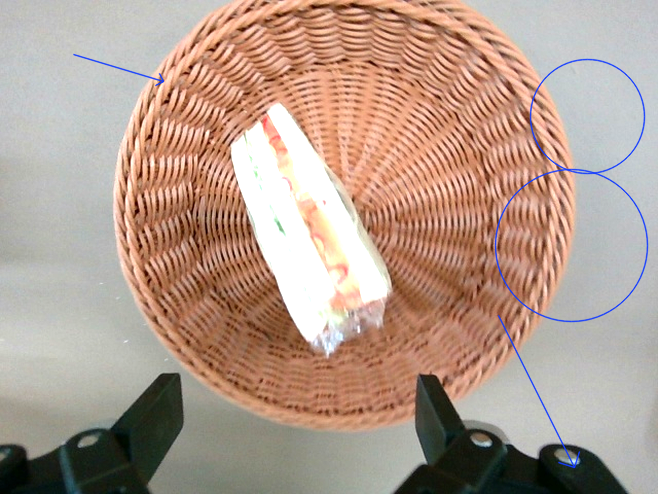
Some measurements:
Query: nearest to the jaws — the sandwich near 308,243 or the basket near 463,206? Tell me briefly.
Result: It's the sandwich.
